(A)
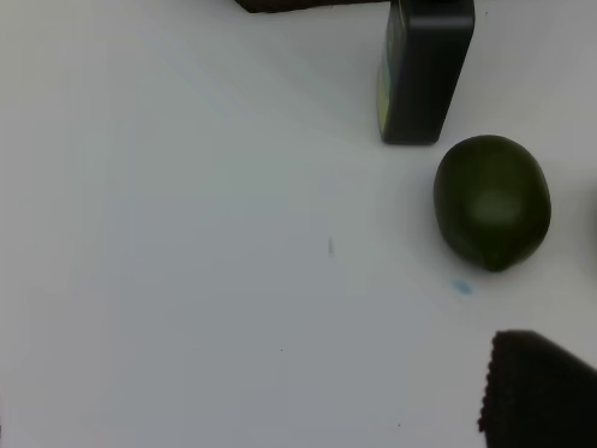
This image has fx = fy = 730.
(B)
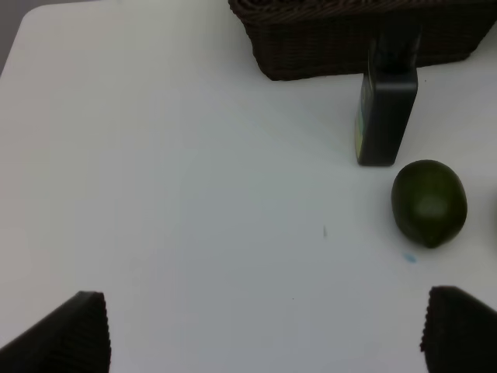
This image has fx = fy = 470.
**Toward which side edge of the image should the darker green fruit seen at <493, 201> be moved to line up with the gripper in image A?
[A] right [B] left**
[B] left

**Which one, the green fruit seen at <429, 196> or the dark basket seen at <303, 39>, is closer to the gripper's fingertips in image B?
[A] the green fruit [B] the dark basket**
[A] the green fruit

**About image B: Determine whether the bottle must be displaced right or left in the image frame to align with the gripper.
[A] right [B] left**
[B] left

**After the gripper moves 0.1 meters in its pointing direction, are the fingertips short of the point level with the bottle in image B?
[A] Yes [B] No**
[A] Yes

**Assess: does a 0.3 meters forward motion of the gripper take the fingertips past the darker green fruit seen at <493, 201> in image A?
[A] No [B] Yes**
[B] Yes

